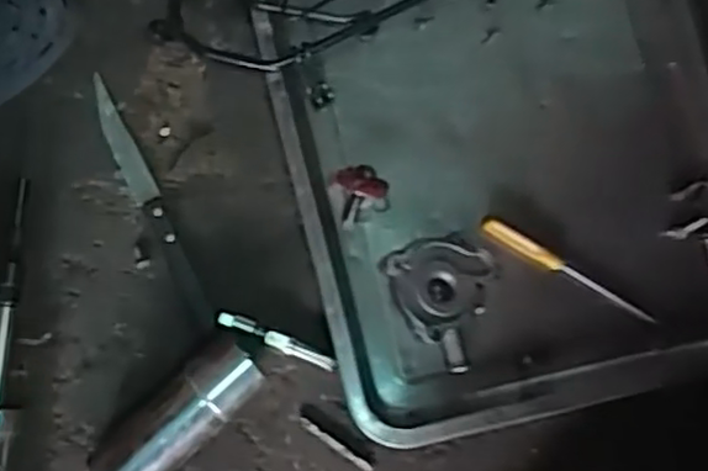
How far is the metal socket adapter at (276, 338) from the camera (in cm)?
59.6
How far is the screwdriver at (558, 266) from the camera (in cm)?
61.3
